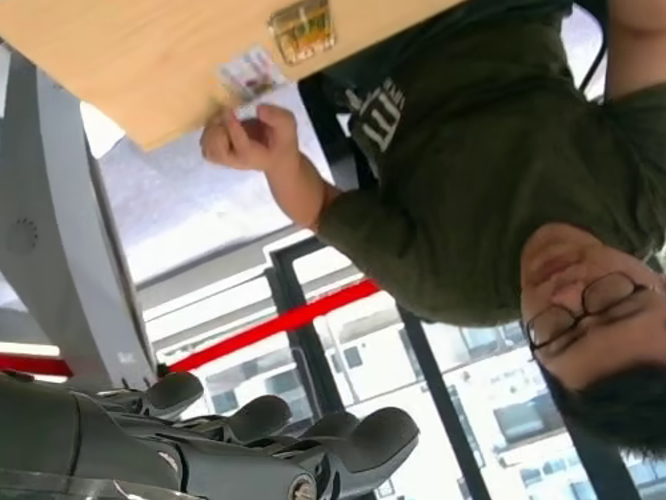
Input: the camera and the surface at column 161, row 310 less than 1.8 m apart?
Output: No
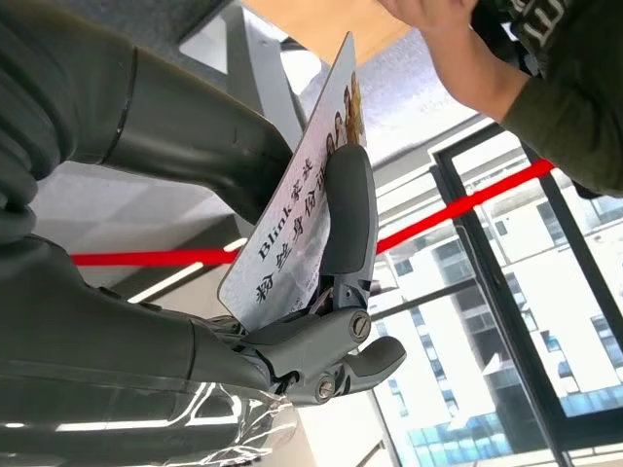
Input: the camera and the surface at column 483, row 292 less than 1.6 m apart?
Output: No
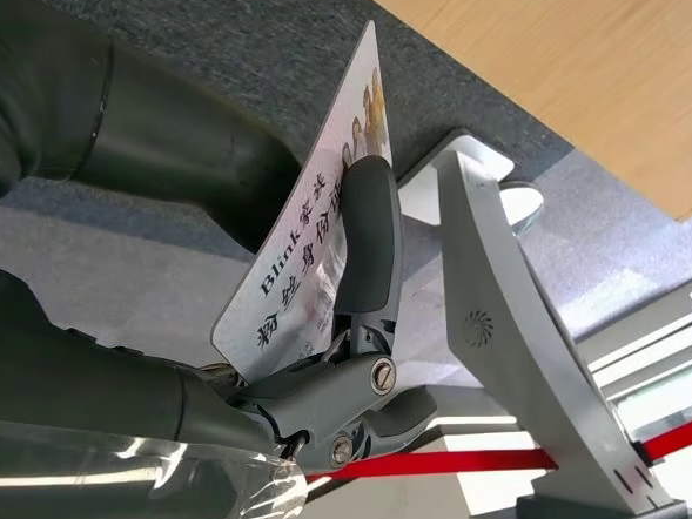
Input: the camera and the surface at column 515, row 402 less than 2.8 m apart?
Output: Yes
